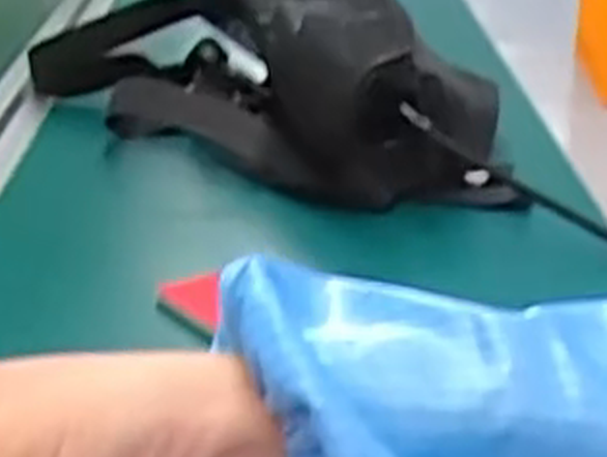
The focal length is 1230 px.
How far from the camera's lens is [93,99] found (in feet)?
2.438

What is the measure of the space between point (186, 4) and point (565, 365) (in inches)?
22.22

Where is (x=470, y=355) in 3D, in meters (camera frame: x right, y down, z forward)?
(0.040, 0.030, 0.289)

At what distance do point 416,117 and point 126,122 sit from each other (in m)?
0.168

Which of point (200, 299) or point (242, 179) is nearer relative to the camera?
point (200, 299)

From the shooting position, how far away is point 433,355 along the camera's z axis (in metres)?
0.290

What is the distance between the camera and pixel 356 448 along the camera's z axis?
0.836 ft

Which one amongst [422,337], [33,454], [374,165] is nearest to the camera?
[33,454]

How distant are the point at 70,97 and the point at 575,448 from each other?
535 millimetres

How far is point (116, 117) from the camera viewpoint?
2.143 ft

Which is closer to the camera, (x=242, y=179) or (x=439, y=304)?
(x=439, y=304)

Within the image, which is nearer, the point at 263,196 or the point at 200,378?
the point at 200,378

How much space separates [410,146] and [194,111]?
0.117 m

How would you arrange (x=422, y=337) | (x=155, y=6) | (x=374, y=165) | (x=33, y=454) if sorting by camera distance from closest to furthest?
1. (x=33, y=454)
2. (x=422, y=337)
3. (x=374, y=165)
4. (x=155, y=6)

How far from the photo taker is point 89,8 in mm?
1234

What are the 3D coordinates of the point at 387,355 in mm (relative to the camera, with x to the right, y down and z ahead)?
(20, 30, 289)

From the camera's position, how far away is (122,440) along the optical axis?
26.5 cm

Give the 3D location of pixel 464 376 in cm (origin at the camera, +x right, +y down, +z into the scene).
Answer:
(3.7, 3.4, 28.2)

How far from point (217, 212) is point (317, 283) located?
0.885 feet

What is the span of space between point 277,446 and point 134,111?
38.8 centimetres

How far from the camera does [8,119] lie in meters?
0.745

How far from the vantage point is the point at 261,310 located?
0.905 ft

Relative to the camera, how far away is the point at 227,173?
62.6 cm
